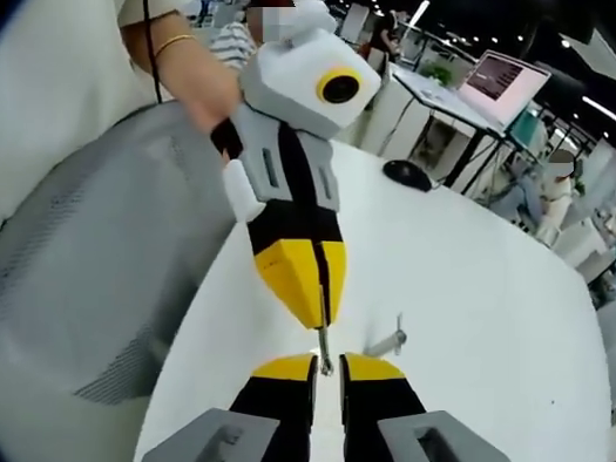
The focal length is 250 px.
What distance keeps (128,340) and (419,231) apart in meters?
0.431

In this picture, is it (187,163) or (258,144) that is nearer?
(258,144)

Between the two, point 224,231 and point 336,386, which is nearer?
point 336,386

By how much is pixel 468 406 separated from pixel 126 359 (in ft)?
1.293

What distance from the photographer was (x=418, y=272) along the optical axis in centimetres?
31.9

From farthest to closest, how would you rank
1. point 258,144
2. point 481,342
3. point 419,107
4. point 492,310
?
1. point 419,107
2. point 492,310
3. point 481,342
4. point 258,144

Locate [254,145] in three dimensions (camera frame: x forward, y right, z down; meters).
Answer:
(0.124, -0.029, -0.045)

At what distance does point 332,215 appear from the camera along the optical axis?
0.509 feet

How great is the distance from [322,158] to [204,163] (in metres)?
0.165

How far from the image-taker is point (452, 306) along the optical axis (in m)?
0.290

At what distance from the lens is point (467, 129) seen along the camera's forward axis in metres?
1.582

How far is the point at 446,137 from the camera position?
2.078m

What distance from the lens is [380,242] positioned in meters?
0.340

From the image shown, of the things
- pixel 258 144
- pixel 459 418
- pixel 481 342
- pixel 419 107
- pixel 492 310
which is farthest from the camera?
pixel 419 107

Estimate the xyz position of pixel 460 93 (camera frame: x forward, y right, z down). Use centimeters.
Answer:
(63.1, 50.5, -47.9)

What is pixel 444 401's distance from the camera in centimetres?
19.7

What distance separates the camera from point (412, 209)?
41.6 cm

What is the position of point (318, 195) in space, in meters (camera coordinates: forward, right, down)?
(0.150, 0.006, -0.022)

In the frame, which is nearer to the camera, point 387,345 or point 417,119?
point 387,345

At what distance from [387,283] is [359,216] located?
11.5cm

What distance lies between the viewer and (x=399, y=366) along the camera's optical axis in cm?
22.2

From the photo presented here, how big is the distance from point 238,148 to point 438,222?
0.398 meters

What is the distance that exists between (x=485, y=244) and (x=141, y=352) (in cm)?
59.1
